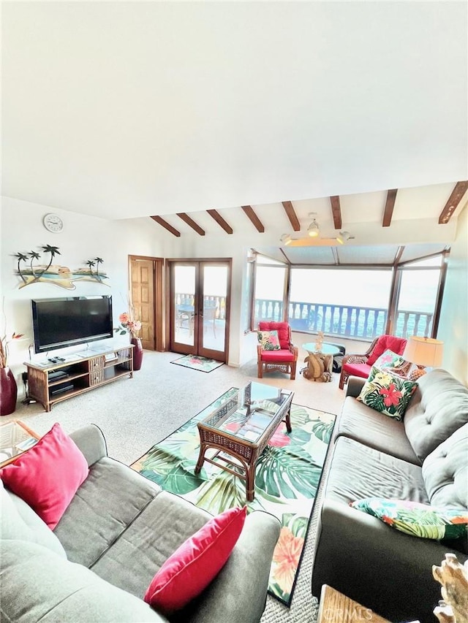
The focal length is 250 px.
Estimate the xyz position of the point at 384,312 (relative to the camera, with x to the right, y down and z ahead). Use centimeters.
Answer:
(313, 3, 529)

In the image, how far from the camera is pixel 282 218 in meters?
4.01

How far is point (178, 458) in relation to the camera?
2240mm

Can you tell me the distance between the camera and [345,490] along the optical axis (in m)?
1.44

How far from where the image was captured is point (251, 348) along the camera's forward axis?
521cm

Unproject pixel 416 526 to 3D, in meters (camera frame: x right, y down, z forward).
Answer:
(0.75, 0.88, 1.04)

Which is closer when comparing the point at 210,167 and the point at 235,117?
the point at 235,117

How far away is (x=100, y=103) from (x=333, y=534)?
2.51m

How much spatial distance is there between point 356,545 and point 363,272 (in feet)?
17.2

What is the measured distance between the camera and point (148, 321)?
555 cm

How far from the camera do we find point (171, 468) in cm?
212

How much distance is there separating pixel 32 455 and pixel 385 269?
5822 millimetres

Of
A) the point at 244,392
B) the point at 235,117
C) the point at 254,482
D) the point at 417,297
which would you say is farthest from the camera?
the point at 417,297

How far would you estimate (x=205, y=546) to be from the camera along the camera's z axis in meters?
0.82

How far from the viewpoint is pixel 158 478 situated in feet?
6.58

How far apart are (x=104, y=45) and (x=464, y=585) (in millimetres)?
2222

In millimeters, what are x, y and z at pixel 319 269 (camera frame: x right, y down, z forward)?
(1985, -980, 5863)

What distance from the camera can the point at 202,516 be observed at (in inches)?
50.1

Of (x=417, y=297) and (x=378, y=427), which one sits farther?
(x=417, y=297)

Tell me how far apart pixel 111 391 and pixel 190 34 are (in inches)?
143

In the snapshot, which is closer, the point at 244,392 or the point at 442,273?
the point at 244,392

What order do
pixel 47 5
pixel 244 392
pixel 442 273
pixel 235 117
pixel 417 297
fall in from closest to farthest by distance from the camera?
1. pixel 47 5
2. pixel 235 117
3. pixel 244 392
4. pixel 442 273
5. pixel 417 297

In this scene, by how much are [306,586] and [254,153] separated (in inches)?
108
